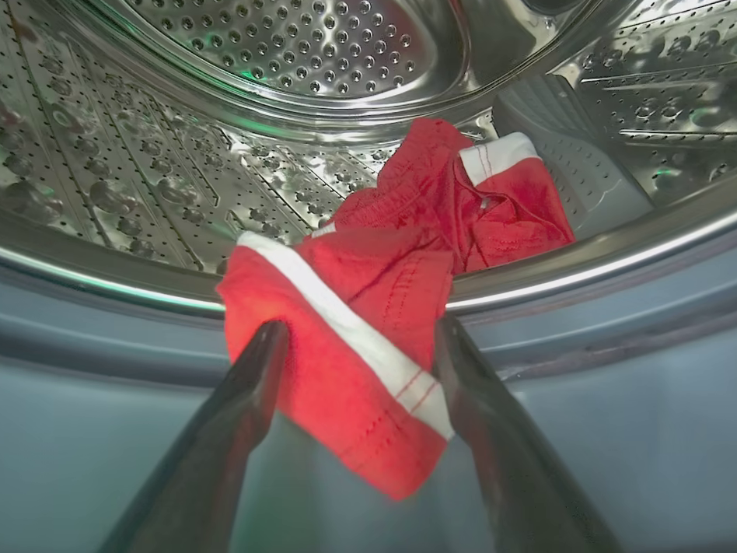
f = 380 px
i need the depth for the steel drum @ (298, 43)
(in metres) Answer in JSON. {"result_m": 0.328}
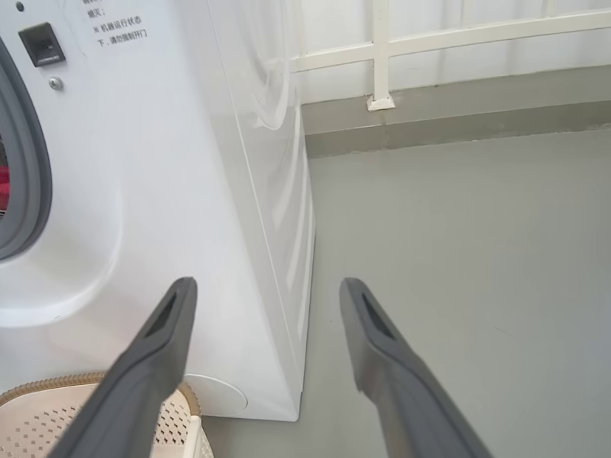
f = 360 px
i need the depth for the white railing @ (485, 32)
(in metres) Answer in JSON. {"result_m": 1.060}
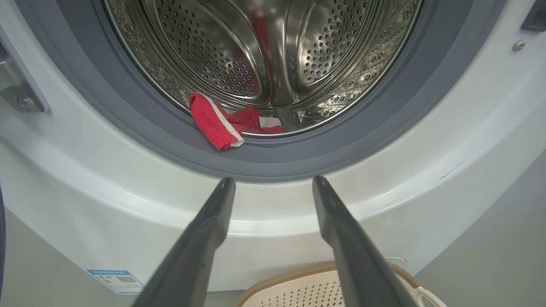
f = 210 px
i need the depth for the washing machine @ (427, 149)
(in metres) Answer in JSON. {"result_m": 0.230}
